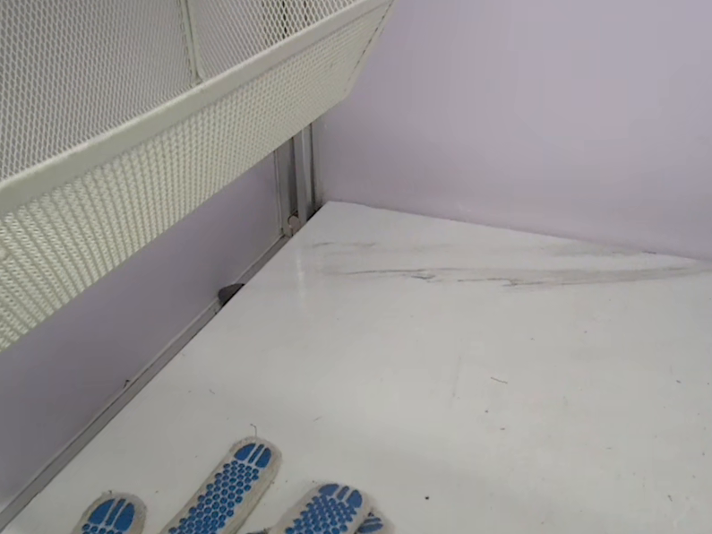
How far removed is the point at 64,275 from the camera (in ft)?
0.559

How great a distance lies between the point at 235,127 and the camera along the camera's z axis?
0.221 m

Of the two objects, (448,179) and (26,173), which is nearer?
(26,173)

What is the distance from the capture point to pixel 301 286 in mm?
444

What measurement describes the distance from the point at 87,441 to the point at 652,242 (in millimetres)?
436

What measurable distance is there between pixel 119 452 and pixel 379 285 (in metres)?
0.210

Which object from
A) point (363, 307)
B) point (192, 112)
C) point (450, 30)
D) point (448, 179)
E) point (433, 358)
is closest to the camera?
point (192, 112)

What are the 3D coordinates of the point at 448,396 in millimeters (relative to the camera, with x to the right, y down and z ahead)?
(50, 69, 344)

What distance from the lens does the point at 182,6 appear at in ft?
1.151

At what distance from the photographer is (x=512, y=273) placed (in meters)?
0.452

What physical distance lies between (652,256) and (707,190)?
5.9 centimetres

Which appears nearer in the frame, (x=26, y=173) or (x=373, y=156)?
(x=26, y=173)

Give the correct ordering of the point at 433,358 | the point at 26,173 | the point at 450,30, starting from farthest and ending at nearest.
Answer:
the point at 450,30
the point at 433,358
the point at 26,173

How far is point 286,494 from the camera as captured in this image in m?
0.287

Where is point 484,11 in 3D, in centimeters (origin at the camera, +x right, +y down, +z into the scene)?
(9.2, -17.5, 47.8)

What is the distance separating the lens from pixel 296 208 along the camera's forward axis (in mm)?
589

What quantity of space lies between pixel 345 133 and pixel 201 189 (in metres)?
0.351

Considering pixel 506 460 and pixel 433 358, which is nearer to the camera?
pixel 506 460

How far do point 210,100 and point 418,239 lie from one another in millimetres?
328

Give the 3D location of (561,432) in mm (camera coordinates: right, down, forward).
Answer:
(105, 81, 321)

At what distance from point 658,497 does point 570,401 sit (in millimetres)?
65

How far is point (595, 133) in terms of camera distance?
486 mm

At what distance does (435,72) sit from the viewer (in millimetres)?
511
